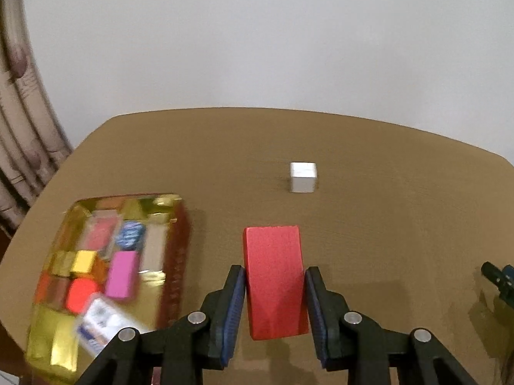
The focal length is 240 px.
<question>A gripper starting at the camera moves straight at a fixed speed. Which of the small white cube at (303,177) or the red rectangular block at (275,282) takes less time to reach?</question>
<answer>the red rectangular block</answer>
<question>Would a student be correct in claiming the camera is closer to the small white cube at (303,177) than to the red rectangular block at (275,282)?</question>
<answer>no</answer>
